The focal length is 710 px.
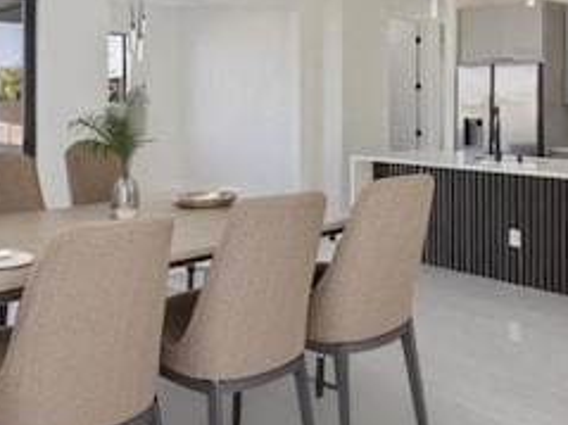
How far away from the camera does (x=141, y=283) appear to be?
1804 mm

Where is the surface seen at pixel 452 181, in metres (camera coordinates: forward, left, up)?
(5.01, -1.19, 0.24)

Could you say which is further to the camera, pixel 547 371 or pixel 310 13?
pixel 310 13

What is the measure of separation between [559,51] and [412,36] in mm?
2677

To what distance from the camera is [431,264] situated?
17.3 feet

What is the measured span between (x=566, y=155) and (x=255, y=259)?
4695 mm

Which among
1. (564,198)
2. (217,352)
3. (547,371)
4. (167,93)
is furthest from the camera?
(167,93)

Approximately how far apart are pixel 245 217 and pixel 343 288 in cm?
56

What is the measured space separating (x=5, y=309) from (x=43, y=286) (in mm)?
2253

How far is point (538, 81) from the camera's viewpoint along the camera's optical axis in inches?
236

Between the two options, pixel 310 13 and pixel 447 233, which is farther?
pixel 310 13

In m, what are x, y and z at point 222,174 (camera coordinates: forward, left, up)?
(8.69, 0.76, 0.51)

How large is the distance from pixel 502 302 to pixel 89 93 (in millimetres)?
3391

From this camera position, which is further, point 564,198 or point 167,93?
point 167,93

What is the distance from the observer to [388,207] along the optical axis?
2.37m

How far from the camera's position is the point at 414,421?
2.88 metres

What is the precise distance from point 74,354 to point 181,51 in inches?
313

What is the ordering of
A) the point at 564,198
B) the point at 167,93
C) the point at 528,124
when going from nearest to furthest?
the point at 564,198 < the point at 528,124 < the point at 167,93

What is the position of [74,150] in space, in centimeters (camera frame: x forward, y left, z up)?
(351, 104, 32)

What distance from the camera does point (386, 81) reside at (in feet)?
23.9

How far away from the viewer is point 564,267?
4.45m

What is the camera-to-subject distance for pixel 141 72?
9.15m

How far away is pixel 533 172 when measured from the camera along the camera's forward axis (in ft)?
14.5
